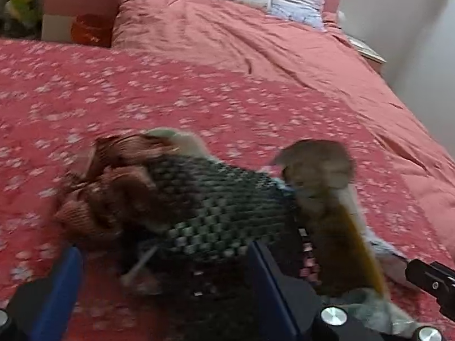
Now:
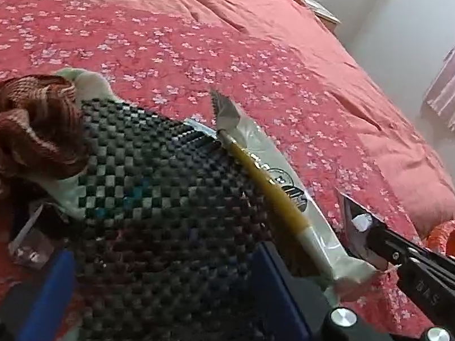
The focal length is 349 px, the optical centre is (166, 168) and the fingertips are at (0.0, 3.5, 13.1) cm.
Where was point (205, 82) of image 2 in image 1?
[270, 136]
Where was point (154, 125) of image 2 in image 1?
[241, 179]
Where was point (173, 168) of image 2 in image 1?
[259, 216]
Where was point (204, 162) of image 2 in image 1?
[281, 209]
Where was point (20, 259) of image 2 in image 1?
[129, 289]
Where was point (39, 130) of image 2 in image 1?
[154, 184]
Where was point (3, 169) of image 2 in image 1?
[121, 215]
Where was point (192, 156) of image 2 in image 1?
[272, 205]
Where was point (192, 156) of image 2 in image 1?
[272, 204]
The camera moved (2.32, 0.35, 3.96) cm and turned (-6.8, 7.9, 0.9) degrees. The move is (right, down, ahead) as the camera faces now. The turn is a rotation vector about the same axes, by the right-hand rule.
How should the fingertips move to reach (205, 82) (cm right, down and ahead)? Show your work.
Match in image 1: (270, 136)
Lens distortion: too large to triangulate
Depth ≈ 33.0 cm
Right of the camera ≈ 3.8 cm
Down from the camera ≈ -8.4 cm
From the fingertips = (right, down, depth) - fingertips = (3.8, -8.4, 33.0) - (0.0, 3.5, 13.1) = (3.8, -11.9, 19.9) cm
Between the fingers? no
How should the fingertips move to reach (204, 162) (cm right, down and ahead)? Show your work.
Match in image 1: (281, 209)
Lens distortion: too large to triangulate
Depth ≈ 15.2 cm
Right of the camera = (x - centre x) * depth / focal length = (204 - 166) * 15.2 / 349 = 1.7 cm
Down from the camera = (y - centre y) * depth / focal length = (162 - 168) * 15.2 / 349 = -0.3 cm
From the fingertips = (right, down, depth) - fingertips = (1.7, -0.3, 15.2) - (0.0, 3.5, 13.1) = (1.7, -3.8, 2.1) cm
Between the fingers? no
